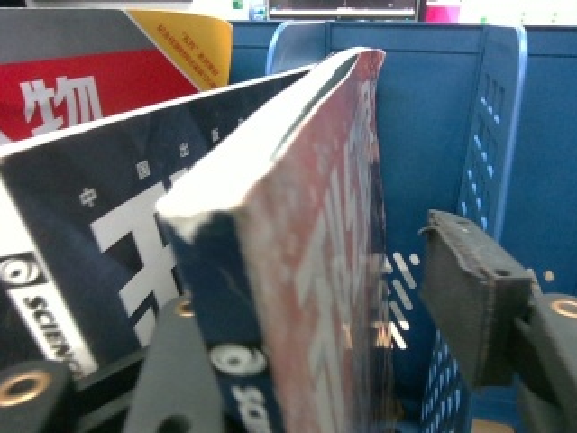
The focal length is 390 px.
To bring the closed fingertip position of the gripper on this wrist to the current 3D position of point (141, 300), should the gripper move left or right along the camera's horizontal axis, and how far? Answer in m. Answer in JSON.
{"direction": "left", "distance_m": 0.042}

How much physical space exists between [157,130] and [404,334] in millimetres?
260

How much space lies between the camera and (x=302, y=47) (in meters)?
0.170

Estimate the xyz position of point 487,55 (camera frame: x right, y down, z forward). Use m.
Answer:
(0.091, -0.074, 0.171)

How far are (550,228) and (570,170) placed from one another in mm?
35

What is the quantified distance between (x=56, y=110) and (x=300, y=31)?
10.0 cm

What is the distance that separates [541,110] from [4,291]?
0.244 metres

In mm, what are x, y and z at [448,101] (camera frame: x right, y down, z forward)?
(85, -61, 202)

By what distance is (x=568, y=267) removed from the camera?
219 millimetres

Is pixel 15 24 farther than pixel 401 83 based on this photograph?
No

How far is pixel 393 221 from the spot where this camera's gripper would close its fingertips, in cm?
13.9

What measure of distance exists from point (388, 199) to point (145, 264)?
0.632ft

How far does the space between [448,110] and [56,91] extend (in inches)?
7.02

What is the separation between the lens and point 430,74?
0.199 metres

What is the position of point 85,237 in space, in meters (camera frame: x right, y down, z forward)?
(-0.026, 0.003, 0.053)

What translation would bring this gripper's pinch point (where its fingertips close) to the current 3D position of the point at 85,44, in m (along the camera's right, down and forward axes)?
(-0.095, -0.072, 0.044)

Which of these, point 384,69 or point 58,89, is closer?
point 58,89

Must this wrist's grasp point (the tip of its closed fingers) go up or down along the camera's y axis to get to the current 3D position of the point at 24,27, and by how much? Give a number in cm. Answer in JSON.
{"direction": "up", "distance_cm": 6.9}

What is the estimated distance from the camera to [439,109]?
0.671 feet

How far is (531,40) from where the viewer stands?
0.588 feet

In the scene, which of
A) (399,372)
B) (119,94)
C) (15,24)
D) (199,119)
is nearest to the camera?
(199,119)

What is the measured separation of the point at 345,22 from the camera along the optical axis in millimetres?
203

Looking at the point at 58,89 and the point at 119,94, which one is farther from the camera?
the point at 119,94

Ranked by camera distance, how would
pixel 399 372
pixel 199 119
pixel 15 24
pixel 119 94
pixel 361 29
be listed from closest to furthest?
pixel 199 119, pixel 15 24, pixel 119 94, pixel 361 29, pixel 399 372

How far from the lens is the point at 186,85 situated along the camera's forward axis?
7.87 inches

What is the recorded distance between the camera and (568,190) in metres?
0.201

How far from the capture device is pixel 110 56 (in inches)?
6.48
